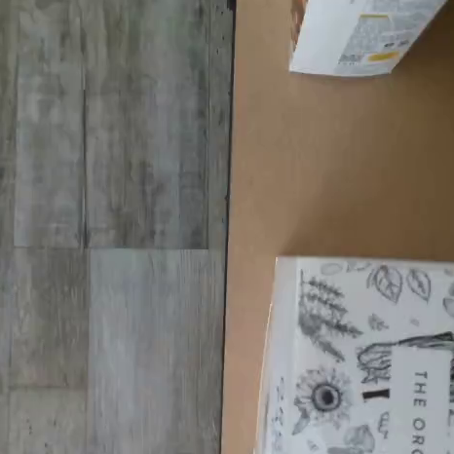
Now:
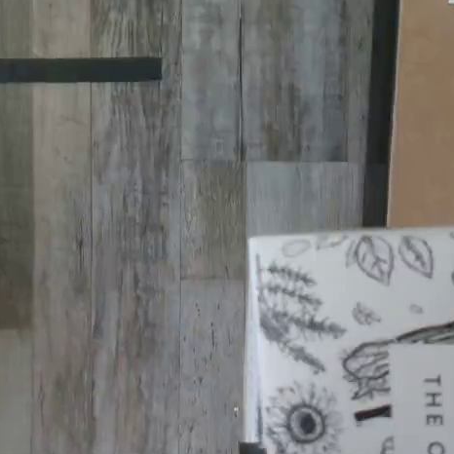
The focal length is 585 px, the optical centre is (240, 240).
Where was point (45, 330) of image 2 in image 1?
out of view
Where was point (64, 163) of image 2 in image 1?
out of view
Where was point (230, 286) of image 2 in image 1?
[69, 398]
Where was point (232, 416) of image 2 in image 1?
out of view
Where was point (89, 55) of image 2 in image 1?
out of view
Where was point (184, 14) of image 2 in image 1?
[21, 84]
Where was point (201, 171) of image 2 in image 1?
[36, 261]
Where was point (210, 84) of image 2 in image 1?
[49, 161]
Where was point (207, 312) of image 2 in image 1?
[40, 429]
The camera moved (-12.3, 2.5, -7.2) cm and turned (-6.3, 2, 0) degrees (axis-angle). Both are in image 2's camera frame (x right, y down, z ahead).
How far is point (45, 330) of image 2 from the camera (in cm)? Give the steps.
Same point in image 1: out of view, so can't triangulate
Depth ~ 48.1 cm
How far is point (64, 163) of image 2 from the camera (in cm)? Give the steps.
Same point in image 1: out of view, so can't triangulate
Depth ~ 47.2 cm
